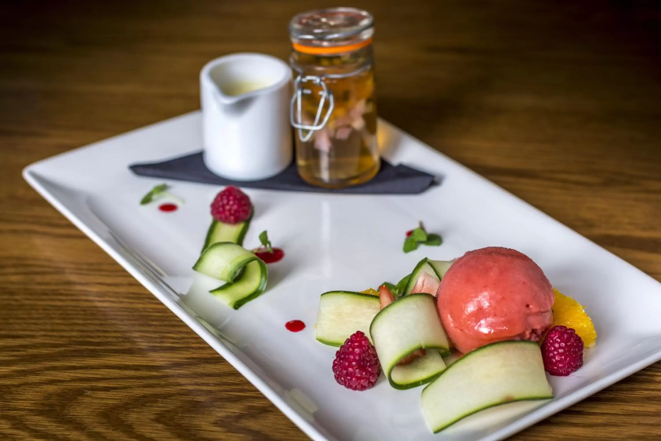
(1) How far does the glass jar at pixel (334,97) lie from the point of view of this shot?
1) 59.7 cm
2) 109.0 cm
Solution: 1) 59.7 cm
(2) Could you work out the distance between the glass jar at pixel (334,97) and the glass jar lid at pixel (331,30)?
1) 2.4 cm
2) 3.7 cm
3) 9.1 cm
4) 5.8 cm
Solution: 2) 3.7 cm
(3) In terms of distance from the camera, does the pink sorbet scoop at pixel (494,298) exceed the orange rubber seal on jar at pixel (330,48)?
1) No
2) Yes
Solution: 1) No
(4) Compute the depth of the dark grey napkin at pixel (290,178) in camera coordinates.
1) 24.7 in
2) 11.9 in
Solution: 1) 24.7 in
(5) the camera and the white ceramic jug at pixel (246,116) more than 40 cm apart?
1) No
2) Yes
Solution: 2) Yes
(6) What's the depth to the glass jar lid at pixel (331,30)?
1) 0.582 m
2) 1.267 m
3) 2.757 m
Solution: 1) 0.582 m
